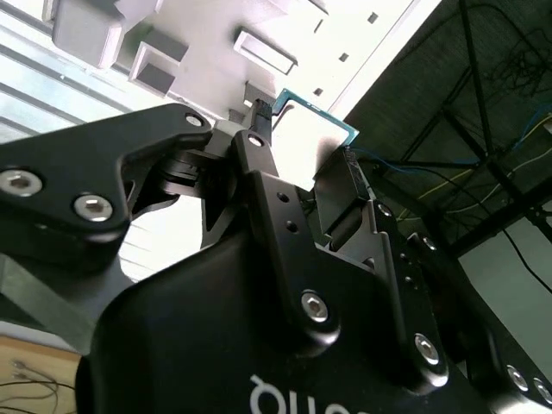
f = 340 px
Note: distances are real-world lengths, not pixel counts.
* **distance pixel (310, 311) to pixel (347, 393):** 1.7cm.
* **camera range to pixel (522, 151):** 135.5cm.
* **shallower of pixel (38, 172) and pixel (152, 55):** Pixel (38, 172).
